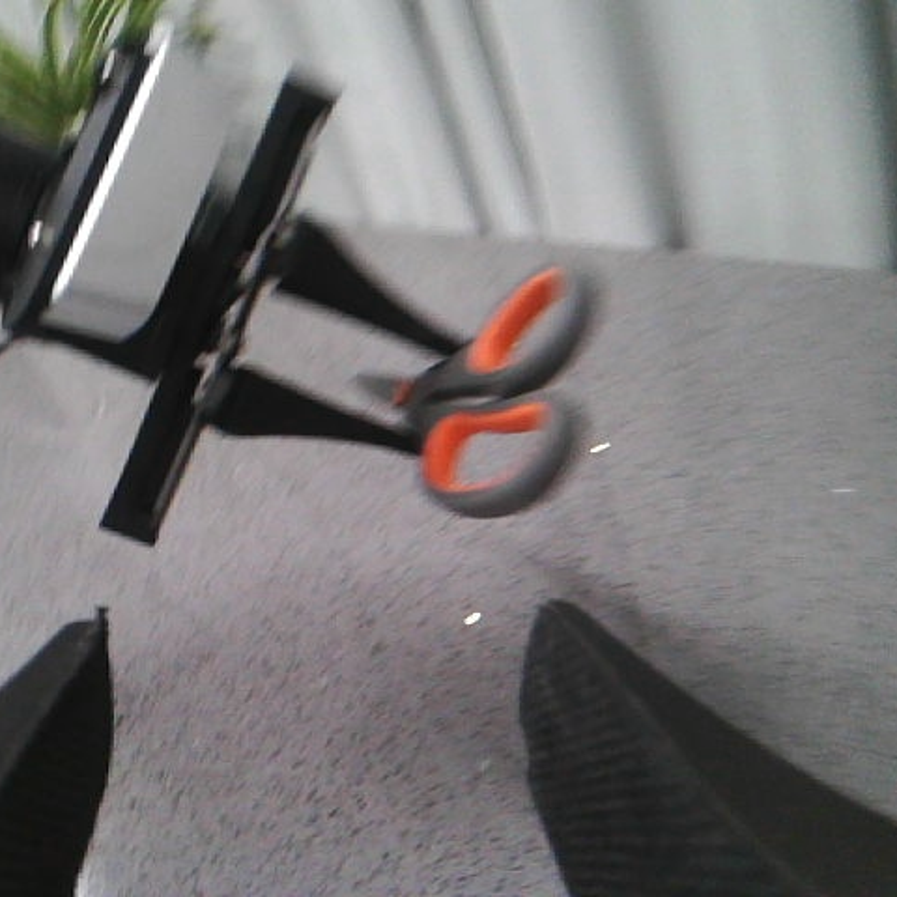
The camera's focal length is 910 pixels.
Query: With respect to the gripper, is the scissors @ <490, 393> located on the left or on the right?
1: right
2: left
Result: 1: right
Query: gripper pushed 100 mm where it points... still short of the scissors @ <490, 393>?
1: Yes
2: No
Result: 1: Yes
